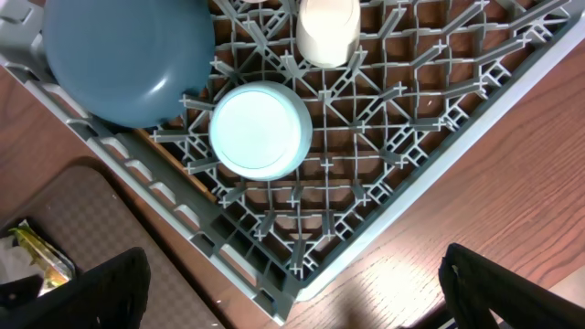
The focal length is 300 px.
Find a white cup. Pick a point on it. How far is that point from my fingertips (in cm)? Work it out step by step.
Where the fingertips would meet: pixel (289, 272), depth ≈ 9.5 cm
White cup: pixel (327, 24), depth ≈ 28.1 cm
Ahead = object depth − fingertip depth = 28.1 − 9.5 = 18.6 cm
Right of the fingertips ≈ 3.6 cm
Down from the fingertips ≈ -16.7 cm
Straight-line distance = √(ahead² + right² + down²) = √(18.6² + 3.6² + (-16.7)²) = 25.3 cm
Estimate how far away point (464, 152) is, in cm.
35.9
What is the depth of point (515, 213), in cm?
38.4
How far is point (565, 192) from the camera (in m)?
0.374
